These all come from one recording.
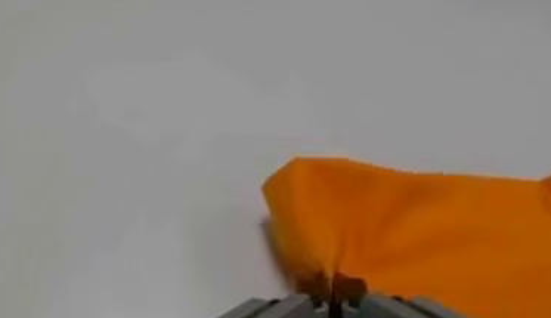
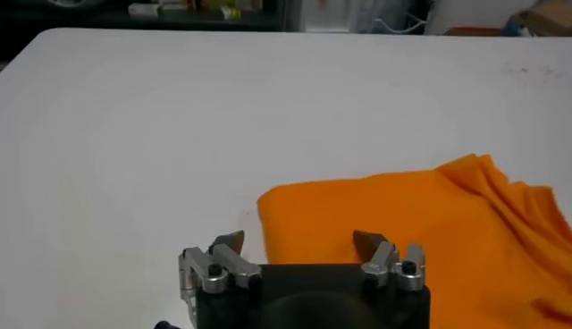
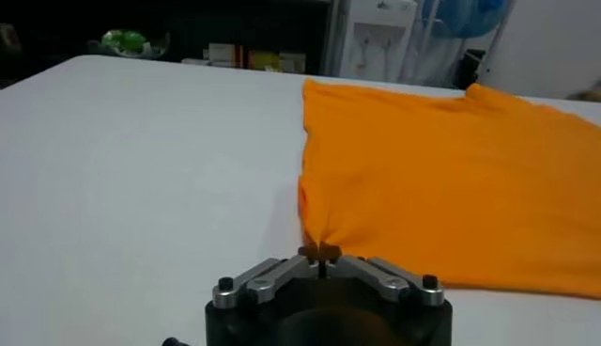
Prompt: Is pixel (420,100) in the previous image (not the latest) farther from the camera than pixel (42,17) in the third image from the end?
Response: yes

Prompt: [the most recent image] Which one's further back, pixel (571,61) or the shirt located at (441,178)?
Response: pixel (571,61)

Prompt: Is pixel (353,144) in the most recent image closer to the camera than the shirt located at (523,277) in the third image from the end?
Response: no

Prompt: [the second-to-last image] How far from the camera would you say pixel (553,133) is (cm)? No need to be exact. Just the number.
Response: 42

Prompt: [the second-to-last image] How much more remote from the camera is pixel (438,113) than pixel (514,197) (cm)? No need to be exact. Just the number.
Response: 13

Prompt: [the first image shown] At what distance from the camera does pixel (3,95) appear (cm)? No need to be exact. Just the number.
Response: 31

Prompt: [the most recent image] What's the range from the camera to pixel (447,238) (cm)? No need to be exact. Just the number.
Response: 28

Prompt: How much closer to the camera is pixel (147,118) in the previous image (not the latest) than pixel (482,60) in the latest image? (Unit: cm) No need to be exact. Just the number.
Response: 115

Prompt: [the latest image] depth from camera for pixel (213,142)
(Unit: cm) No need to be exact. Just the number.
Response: 39

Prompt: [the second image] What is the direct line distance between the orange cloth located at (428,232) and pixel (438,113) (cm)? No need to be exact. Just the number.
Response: 22

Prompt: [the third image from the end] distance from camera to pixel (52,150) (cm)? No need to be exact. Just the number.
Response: 29

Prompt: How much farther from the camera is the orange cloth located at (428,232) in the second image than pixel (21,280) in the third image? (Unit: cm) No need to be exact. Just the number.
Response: 6

